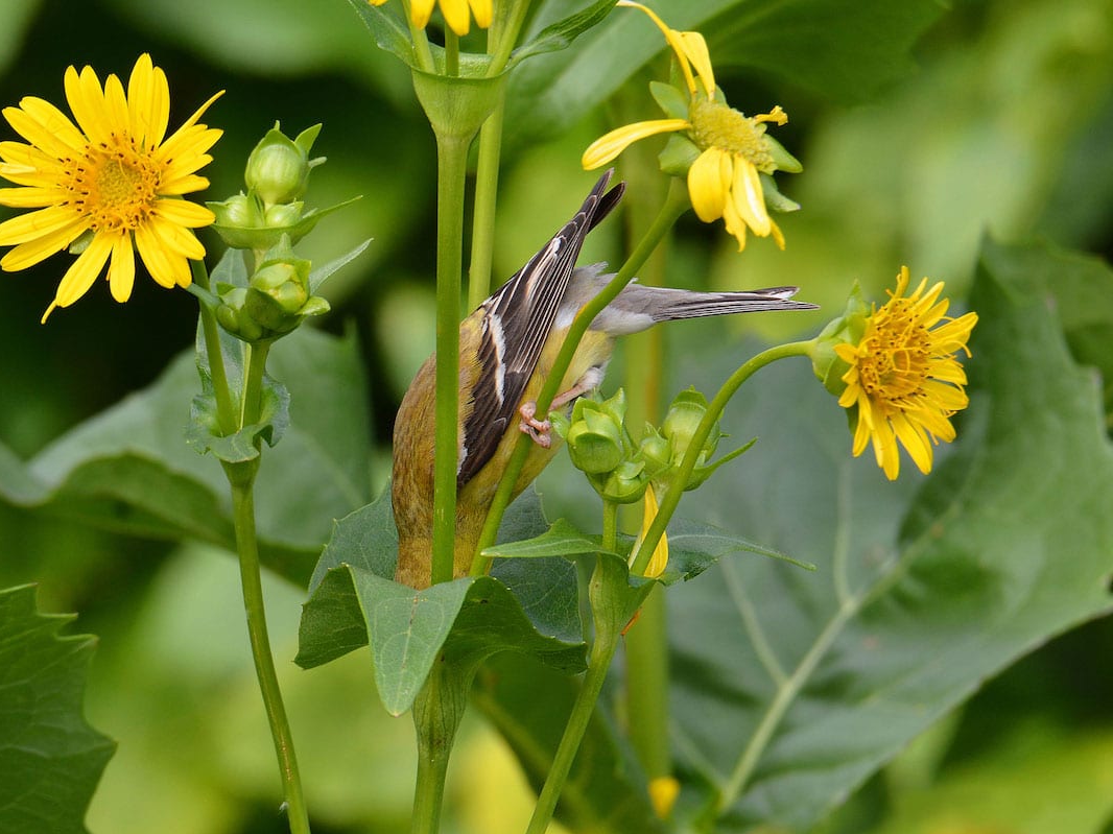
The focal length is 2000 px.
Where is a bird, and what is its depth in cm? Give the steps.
Position in the image: (519, 376)
Edge pixels: (395, 578), (624, 184)
Size in the image = sqrt((624 - 395)**2 + (578 - 184)**2) = 456 px
Physical size ~ 10.4 cm
Distance from the camera = focal length * physical size / size in the image = 2000 * 10.4 / 456 = 45.6 cm
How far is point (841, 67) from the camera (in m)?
0.507
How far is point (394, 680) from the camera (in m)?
0.314
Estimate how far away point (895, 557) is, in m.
0.593
